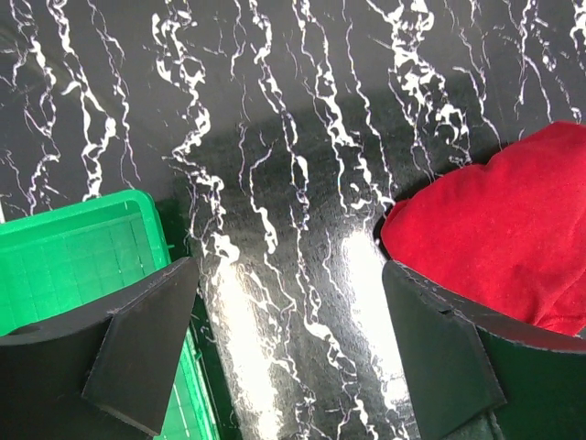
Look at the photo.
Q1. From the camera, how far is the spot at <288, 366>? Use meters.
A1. 0.409 m.

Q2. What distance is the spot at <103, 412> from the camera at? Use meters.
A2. 0.079 m.

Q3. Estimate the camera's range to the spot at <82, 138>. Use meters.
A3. 0.406 m.

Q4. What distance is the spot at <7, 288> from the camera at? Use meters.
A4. 0.400 m.

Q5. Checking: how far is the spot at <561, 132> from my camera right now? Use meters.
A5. 0.355 m.

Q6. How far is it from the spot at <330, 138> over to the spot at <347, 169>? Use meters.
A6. 0.040 m.

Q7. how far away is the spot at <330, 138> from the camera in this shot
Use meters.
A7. 0.414 m.

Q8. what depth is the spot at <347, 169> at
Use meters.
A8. 0.414 m.

